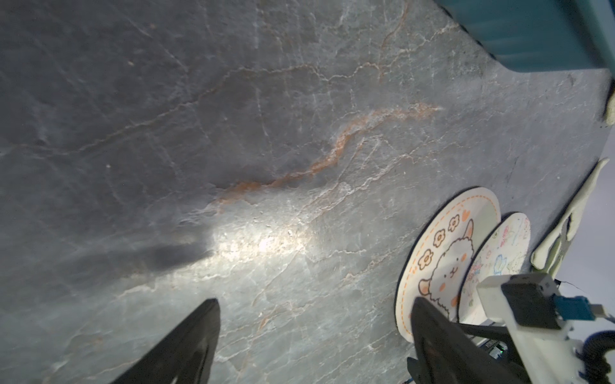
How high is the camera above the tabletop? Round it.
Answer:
approx. 11 centimetres
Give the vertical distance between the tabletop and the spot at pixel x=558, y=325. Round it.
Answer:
approx. 9 centimetres
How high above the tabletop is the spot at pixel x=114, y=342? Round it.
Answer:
approx. 0 centimetres
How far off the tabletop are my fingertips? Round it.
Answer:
approx. 5 centimetres
